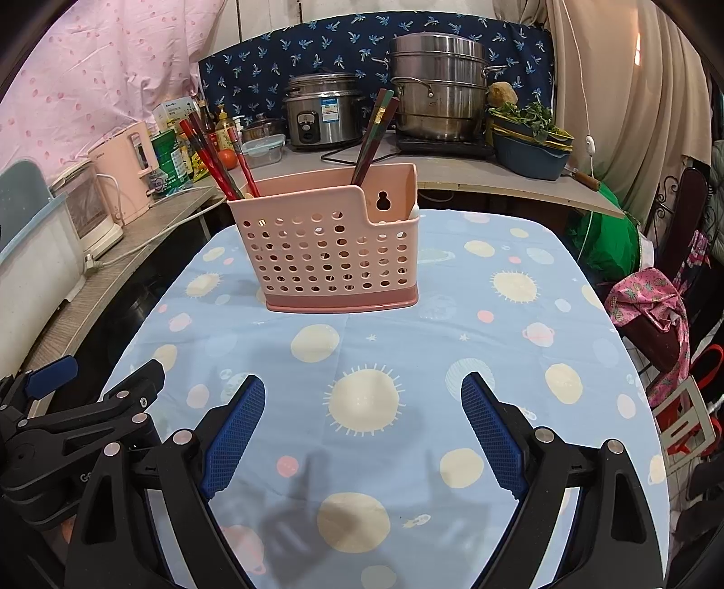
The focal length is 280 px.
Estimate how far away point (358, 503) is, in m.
0.172
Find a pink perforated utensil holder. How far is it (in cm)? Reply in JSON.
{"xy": [335, 254], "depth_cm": 27.0}
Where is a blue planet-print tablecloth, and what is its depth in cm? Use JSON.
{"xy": [453, 345], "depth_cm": 27.0}
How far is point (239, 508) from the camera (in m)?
0.167
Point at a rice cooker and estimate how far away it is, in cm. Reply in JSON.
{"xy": [324, 111], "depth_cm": 67.7}
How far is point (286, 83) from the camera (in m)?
0.837
